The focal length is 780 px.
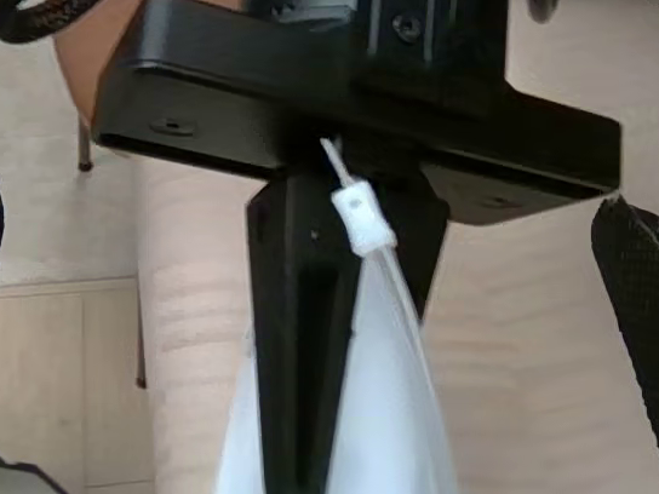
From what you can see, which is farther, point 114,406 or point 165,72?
point 114,406

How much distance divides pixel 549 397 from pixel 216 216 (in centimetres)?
14.5

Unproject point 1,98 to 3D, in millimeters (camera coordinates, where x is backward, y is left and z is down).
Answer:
(-1375, 601, -274)

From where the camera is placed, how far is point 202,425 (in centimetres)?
27.2

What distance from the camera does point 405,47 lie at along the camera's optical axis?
5.71 inches

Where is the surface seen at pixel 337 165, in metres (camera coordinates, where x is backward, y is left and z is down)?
(-0.155, -0.001, -0.016)

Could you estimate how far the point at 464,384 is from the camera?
292 mm

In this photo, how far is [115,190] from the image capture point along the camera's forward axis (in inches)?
50.27

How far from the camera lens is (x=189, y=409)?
278 millimetres

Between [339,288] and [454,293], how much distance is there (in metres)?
0.169

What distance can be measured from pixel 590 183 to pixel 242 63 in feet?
0.262

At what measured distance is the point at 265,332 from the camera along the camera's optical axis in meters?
0.159

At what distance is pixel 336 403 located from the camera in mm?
149

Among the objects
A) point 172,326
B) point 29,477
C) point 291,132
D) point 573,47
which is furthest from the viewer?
point 29,477

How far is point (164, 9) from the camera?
0.436 ft

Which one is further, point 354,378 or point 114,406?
point 114,406

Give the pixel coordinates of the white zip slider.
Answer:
[360,216]

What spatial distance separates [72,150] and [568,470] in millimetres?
1192
